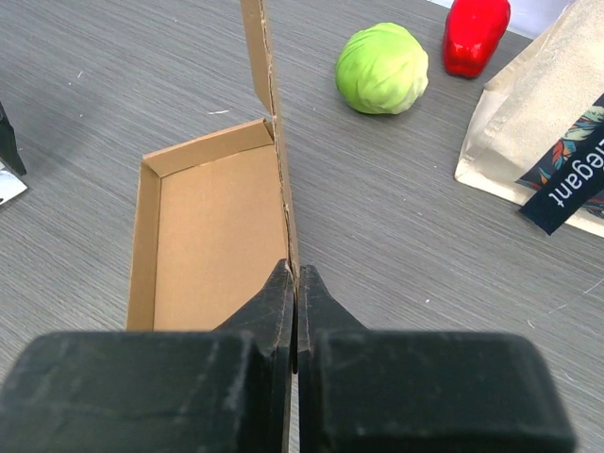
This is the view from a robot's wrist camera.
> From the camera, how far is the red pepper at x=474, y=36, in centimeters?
It's 42.1 centimeters away.
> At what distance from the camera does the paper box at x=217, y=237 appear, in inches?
I'd say 13.2 inches.
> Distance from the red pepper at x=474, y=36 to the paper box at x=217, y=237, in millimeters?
It's about 368 millimeters.
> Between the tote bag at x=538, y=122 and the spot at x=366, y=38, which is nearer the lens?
The tote bag at x=538, y=122 is the nearer one.
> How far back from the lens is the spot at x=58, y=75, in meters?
Approximately 0.450 meters.
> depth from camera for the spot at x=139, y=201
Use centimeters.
34.1 centimeters or so.
